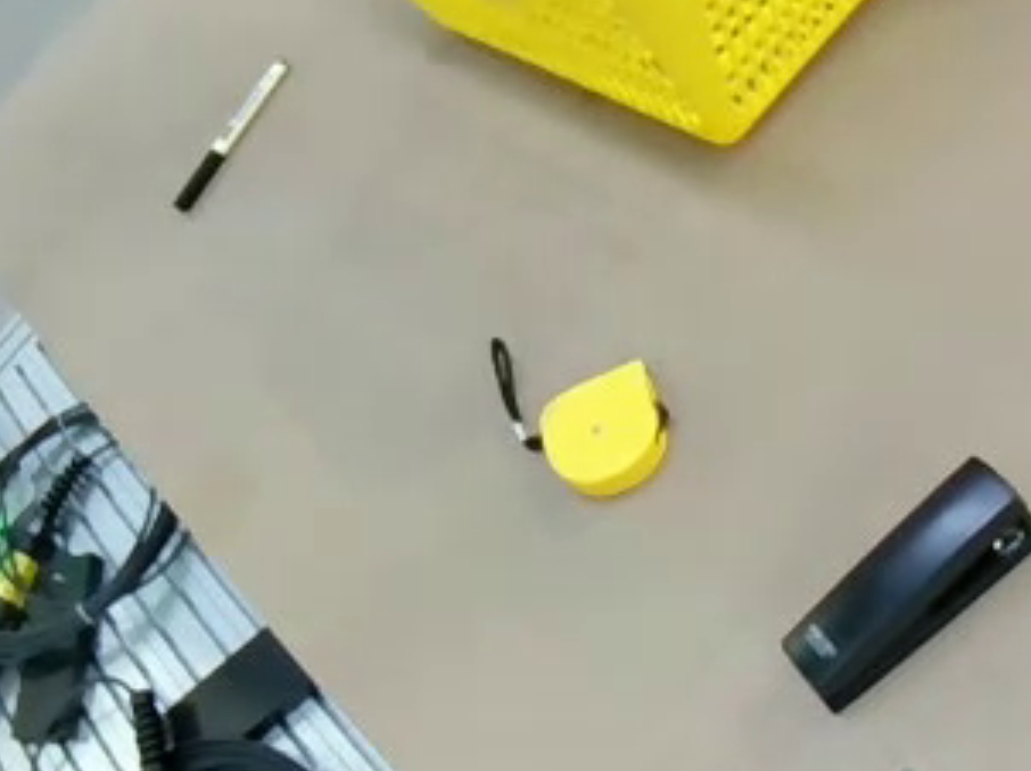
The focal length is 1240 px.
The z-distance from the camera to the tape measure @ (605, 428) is 59.3 centimetres.
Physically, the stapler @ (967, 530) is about 11.0 centimetres in length.
